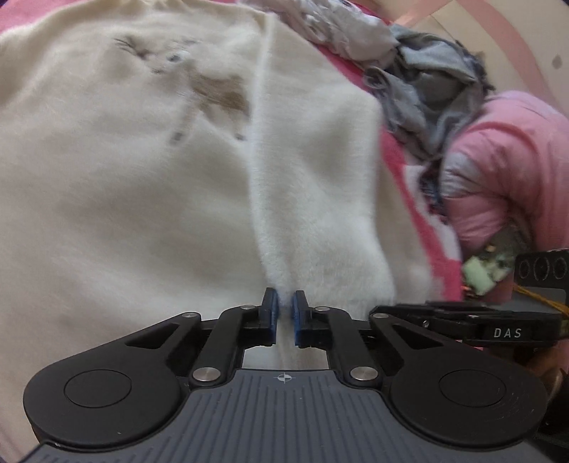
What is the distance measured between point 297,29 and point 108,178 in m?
0.38

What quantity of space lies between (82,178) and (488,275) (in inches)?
19.21

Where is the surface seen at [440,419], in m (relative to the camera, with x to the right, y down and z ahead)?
(0.034, 0.040, 0.040)

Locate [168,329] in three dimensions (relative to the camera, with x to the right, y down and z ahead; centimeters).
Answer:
(-4.1, 3.3, 8.1)

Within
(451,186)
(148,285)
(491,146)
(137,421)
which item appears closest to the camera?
(137,421)

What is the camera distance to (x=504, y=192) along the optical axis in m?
0.29

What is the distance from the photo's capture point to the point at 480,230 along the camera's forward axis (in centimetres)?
31.9

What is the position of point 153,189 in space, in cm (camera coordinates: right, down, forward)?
(-8.1, -2.9, 14.7)

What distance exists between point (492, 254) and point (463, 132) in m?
0.20

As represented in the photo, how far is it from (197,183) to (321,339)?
0.398 ft

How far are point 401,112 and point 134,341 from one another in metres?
0.42

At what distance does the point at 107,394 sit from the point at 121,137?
159mm

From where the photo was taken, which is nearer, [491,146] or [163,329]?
[163,329]

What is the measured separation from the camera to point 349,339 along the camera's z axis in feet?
0.25

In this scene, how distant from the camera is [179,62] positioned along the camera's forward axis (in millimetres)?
181

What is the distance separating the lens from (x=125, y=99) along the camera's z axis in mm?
153

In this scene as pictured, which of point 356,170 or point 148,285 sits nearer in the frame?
point 148,285

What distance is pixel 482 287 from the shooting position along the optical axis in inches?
12.75

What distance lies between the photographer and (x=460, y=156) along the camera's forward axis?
0.32 metres

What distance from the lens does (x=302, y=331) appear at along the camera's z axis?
0.09 meters

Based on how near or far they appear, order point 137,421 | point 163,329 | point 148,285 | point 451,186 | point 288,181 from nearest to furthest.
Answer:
point 137,421
point 163,329
point 148,285
point 288,181
point 451,186

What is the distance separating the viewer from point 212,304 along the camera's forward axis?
145mm

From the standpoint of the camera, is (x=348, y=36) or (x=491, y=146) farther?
(x=348, y=36)
